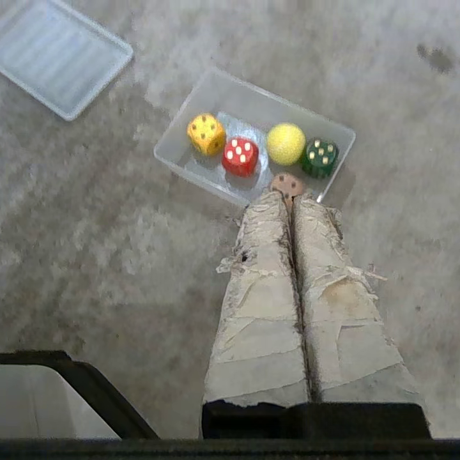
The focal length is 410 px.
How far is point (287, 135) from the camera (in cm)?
63.7
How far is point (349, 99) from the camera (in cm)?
71.3
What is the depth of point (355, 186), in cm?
67.1
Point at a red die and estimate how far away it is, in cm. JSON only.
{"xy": [241, 152], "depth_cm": 64.1}
